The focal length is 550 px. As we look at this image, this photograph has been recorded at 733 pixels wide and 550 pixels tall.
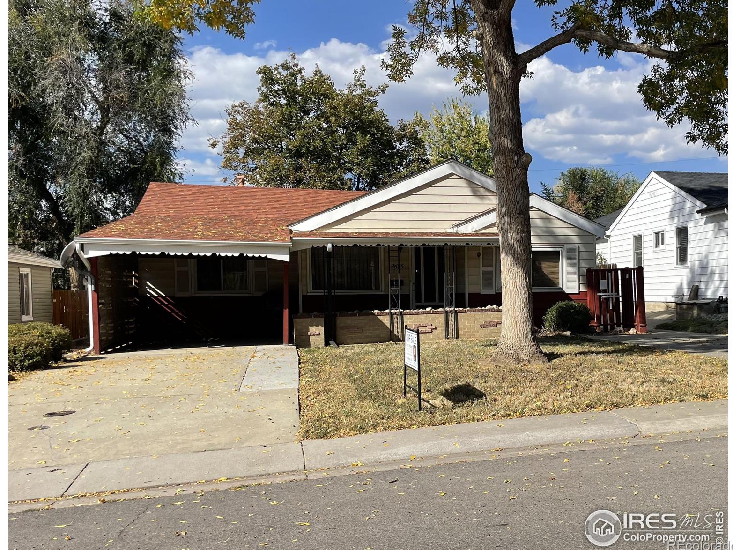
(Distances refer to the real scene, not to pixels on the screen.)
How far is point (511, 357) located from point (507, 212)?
252 cm

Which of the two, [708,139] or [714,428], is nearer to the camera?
[714,428]

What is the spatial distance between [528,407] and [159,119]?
22222 mm

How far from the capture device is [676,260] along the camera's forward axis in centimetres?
1967

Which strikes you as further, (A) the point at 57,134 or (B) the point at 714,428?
(A) the point at 57,134

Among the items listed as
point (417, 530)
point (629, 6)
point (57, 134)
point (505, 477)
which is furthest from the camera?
point (57, 134)

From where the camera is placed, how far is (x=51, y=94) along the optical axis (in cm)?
2243

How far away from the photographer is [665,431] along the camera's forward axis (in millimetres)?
6571

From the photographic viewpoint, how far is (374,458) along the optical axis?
595cm

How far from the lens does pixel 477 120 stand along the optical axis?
1593 inches

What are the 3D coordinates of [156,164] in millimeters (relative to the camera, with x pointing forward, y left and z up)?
(24551, 9375, 4920)

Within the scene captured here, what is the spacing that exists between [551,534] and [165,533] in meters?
2.92

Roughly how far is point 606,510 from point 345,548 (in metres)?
2.09

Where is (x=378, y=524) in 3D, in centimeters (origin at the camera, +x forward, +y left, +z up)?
(428, -9, -194)

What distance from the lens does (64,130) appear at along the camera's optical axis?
74.5 feet

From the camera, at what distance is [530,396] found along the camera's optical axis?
308 inches

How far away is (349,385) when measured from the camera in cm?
879

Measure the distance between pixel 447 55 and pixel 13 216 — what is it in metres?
19.9

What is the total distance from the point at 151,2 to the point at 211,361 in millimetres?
7025

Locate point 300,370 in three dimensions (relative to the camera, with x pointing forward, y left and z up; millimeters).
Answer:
(10296, 1234, -1790)

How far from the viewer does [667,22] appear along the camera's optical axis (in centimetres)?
1113

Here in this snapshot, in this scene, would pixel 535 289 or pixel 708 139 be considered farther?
pixel 535 289

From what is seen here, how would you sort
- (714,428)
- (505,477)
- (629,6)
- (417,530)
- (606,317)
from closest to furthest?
(417,530)
(505,477)
(714,428)
(629,6)
(606,317)
